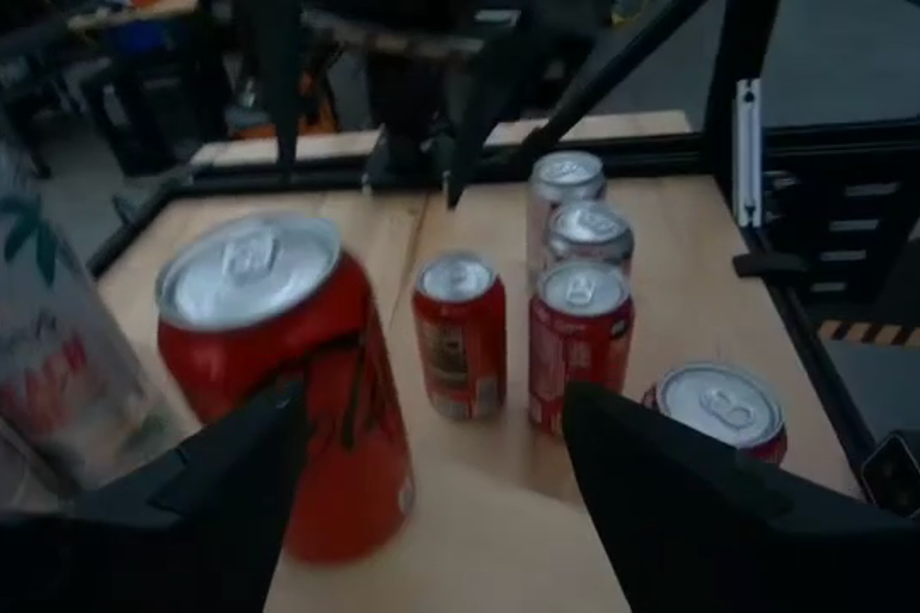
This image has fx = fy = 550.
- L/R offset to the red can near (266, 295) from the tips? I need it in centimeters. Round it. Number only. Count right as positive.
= -4
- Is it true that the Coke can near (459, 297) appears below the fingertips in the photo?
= no
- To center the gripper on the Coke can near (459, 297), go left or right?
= right
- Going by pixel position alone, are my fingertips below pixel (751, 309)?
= yes
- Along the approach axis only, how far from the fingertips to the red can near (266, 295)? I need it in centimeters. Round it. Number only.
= 4
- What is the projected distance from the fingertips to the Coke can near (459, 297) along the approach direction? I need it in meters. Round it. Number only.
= 0.24
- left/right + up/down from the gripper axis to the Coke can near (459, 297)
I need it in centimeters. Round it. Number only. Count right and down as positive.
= [3, 6]
